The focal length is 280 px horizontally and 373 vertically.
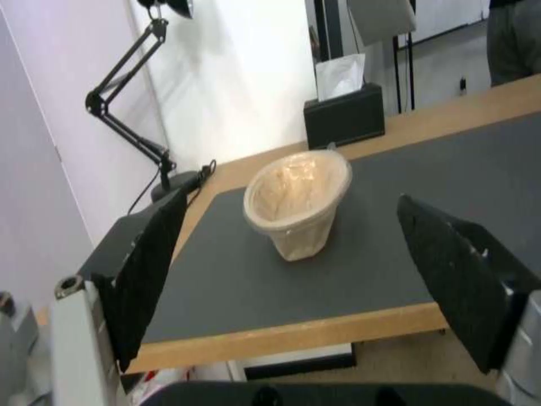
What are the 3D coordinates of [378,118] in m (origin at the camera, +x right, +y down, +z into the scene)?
(0.271, -0.164, 0.686)

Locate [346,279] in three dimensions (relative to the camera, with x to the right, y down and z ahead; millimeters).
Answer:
(92, 67, 330)

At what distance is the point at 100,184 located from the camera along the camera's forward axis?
1.023 m

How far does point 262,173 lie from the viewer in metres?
0.450

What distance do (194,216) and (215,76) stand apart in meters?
0.412

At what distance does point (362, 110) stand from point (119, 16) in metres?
0.773

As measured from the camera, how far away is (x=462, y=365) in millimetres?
1047

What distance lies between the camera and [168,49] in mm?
870

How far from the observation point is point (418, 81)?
2.628m

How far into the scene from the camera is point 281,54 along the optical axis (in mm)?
829

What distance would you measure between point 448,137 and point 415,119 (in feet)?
0.543

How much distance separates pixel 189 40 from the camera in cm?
85.4

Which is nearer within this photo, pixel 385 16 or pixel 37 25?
pixel 37 25

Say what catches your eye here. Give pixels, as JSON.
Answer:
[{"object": "tan paper-pulp bowl", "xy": [296, 206]}]

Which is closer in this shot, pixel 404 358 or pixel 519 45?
pixel 519 45

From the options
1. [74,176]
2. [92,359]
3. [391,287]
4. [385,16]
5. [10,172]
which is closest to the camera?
[92,359]

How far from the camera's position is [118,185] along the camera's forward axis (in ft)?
3.332

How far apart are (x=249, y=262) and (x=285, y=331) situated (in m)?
0.129
